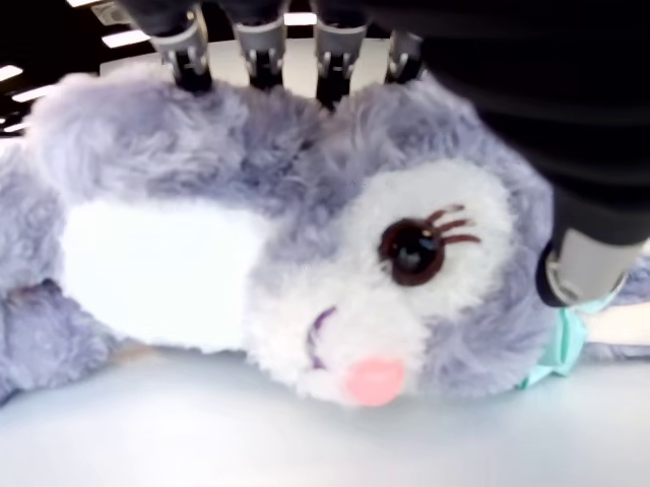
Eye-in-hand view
Q1. Let me check the distance from the point at (81,442) to the point at (20,403). Give it in cm. Just the number.
A1. 4.4

Q2. I'd like the distance from the camera to the point at (20,403). Give it in cm. Just the number.
A2. 12.6

Q3. Depth-wise, which is further back, the point at (81,392) or the point at (83,444)?
A3. point at (81,392)

